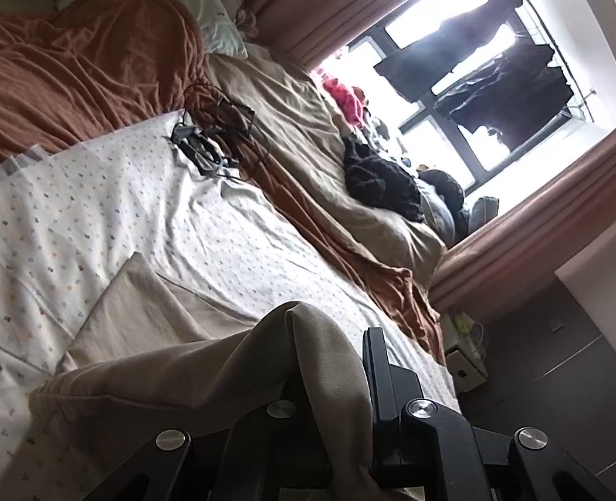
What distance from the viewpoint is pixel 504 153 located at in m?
2.564

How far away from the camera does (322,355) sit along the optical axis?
0.314ft

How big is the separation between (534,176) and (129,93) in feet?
8.552

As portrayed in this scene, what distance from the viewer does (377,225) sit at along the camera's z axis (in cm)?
128.2

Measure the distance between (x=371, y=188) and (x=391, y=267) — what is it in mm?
320

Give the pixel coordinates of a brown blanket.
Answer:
[22, 70]

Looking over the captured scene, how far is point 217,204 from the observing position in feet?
2.461

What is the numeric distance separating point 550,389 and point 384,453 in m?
2.084

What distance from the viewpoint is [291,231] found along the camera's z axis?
0.936 m

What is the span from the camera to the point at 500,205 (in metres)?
1.957

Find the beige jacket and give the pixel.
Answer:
(205, 364)

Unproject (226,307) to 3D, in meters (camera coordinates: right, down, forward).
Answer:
(-0.129, 0.090, 0.554)

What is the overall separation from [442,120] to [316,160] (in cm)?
167.3

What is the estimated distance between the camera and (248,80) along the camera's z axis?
3.749 ft

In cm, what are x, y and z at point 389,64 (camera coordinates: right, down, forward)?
(44.8, -107.3, 183.9)

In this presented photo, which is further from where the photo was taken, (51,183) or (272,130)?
(272,130)

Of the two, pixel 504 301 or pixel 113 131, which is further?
pixel 504 301

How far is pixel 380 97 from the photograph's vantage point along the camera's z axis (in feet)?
7.856

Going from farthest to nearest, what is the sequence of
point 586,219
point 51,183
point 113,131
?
point 586,219, point 113,131, point 51,183
